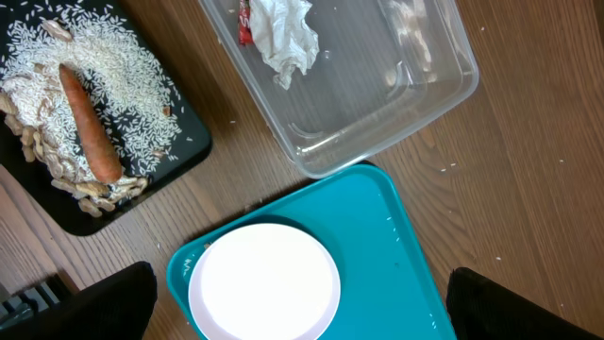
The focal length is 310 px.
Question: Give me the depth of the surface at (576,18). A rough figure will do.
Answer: 0.39 meters

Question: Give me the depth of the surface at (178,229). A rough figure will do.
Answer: 0.37 meters

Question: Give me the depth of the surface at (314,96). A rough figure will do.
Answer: 0.36 meters

